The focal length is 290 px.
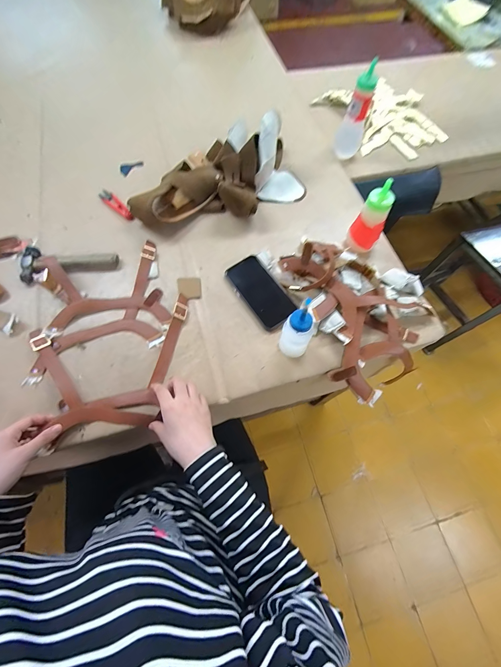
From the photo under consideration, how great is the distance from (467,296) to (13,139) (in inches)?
70.98

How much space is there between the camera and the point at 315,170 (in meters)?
0.696

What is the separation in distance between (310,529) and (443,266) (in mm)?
1227

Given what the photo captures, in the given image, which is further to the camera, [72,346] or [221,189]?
[221,189]

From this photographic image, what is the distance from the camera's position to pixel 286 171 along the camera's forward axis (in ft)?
2.256

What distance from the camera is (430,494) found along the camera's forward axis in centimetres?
113.1

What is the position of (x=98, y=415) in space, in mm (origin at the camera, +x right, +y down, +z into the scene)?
(-249, 136, 470)

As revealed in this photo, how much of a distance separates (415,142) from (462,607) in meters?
1.454

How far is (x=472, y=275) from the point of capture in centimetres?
134.2

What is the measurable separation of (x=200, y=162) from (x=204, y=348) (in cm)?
48.3

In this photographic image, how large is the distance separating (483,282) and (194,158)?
1380 millimetres

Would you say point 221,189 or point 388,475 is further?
point 388,475

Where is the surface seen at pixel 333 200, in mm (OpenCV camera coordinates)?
(194, -312, 667)

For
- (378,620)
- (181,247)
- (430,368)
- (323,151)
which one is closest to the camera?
(181,247)

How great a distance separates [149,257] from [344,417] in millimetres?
947

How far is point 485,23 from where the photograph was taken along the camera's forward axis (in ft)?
3.464

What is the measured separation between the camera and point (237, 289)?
0.576m

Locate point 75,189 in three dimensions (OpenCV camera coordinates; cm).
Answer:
(-45.6, -37.5, 74.3)

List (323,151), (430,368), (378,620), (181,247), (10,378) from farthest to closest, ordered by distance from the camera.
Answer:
(430,368) → (378,620) → (323,151) → (181,247) → (10,378)

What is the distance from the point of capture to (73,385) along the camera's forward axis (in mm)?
491

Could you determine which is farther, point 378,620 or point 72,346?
point 378,620

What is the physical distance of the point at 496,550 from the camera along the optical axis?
1025 millimetres

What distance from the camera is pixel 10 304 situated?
545mm
